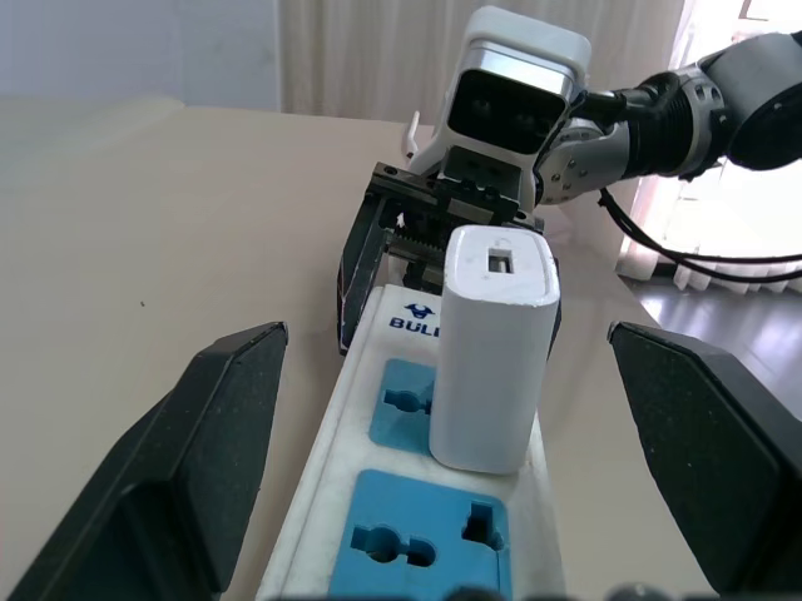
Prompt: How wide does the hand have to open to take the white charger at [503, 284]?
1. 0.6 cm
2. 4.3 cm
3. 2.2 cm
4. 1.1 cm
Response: 3

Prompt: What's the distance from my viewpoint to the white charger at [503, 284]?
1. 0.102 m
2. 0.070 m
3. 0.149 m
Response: 1

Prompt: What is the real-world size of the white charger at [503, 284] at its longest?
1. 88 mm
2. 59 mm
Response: 2

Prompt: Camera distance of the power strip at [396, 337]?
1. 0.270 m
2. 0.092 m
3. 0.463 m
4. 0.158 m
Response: 4

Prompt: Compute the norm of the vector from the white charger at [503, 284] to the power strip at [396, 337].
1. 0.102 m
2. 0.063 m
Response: 2

